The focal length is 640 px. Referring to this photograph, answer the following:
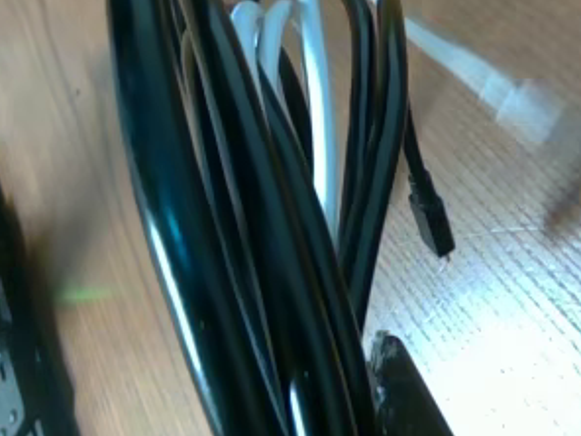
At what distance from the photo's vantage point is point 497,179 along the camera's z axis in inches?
8.95

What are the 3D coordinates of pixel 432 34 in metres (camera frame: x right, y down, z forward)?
(0.058, -0.075, 0.253)

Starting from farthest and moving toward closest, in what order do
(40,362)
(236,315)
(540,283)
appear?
(40,362)
(540,283)
(236,315)

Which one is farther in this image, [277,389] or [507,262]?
[507,262]

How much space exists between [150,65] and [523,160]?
18.4 centimetres

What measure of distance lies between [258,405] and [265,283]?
0.041ft

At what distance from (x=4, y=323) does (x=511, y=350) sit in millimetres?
377

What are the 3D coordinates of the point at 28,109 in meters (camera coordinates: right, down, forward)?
(-0.220, -0.092, 0.542)

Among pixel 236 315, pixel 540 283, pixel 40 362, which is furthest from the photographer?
pixel 40 362

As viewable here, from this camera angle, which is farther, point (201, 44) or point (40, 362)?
point (40, 362)

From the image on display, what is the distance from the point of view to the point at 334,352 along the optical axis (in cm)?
6.9

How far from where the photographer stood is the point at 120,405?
39.6 centimetres

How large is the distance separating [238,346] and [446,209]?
190 millimetres

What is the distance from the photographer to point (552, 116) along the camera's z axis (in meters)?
0.214

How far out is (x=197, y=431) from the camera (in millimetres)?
340

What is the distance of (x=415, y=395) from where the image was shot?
3.19 inches

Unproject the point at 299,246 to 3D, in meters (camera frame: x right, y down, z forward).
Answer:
(0.001, 0.003, 0.070)

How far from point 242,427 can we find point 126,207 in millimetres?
362

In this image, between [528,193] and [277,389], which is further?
[528,193]

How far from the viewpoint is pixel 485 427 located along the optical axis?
22.4 cm

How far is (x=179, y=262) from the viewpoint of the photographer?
0.204ft

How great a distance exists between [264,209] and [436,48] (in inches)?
7.99

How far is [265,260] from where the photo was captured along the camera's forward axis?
69 millimetres
